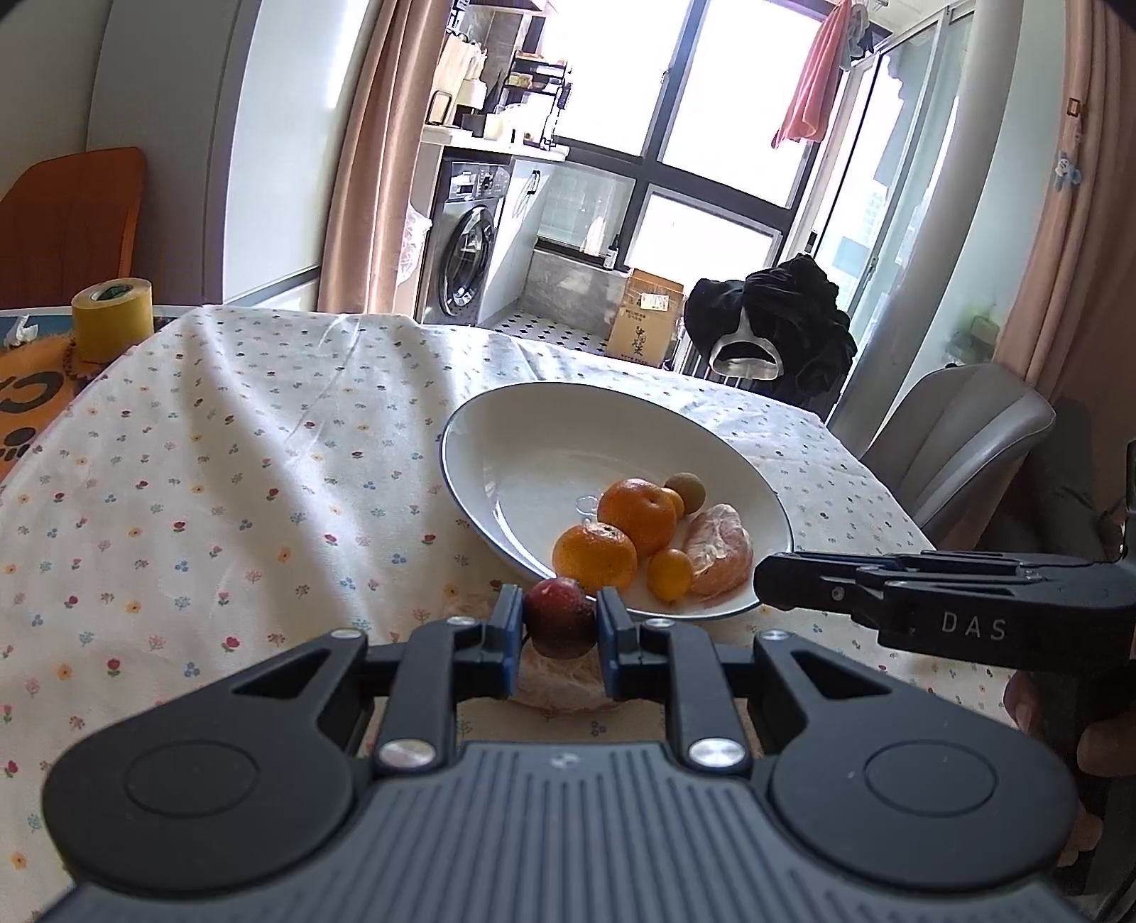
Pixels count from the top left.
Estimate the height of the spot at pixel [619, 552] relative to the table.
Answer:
38 millimeters
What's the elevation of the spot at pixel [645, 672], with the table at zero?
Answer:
113 millimeters
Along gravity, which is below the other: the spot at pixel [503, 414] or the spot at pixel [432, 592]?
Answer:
The spot at pixel [432, 592]
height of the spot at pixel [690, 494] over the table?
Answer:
24 millimeters
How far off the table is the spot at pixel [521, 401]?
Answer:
31 millimeters
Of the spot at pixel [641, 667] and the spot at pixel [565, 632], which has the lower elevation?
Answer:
The spot at pixel [565, 632]
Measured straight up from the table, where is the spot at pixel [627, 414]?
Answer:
30 millimeters
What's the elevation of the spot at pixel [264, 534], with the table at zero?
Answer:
0 millimeters
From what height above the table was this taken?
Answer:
192 millimeters
